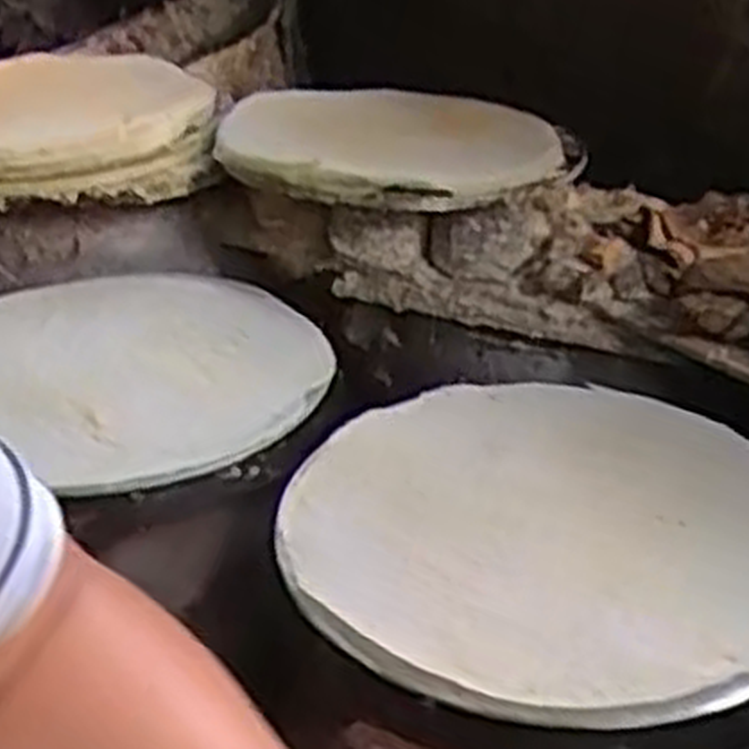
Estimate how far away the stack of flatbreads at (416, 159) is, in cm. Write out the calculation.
Opposite edges: (215, 132), (578, 168)
Physical size: about 38.7 cm
Size in pixels = sqrt((578 - 215)^2 + (168 - 132)^2) = 365 px
Focal length: about 1210 px
Depth = focal length * physical size / size in pixels = 1210 * 38.7 / 365 = 128.3 cm
